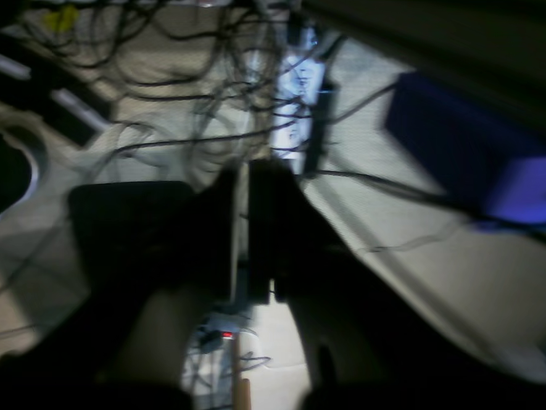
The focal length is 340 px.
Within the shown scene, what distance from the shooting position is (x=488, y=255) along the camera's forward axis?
119.7cm

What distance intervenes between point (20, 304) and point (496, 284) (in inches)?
61.66

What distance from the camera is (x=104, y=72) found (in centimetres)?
63.1

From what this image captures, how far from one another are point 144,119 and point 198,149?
0.128 m

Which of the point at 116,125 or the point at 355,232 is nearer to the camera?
the point at 116,125

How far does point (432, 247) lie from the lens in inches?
44.63

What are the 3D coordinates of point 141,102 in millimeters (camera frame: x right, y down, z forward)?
(-270, -211, 671)

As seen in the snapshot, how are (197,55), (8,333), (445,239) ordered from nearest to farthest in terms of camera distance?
1. (197,55)
2. (8,333)
3. (445,239)

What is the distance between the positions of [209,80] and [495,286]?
1265mm

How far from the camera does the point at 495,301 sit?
133.3 centimetres

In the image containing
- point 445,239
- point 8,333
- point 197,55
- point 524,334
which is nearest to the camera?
point 197,55

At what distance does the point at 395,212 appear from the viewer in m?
1.009

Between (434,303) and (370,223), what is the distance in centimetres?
53.3

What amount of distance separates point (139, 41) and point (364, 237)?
0.794m

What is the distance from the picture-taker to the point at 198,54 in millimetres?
641

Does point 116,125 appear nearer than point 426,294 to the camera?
Yes

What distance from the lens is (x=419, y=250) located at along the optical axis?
1.136 m

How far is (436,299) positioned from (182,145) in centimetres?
109.4

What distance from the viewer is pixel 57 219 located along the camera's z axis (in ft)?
2.452

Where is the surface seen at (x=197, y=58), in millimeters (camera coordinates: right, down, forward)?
(-148, -287, 645)

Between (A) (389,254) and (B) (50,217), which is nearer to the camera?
(B) (50,217)

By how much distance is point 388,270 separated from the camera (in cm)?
116.4

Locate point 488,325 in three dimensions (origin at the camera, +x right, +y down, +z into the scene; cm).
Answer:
(87.9, 49.4, 141.8)
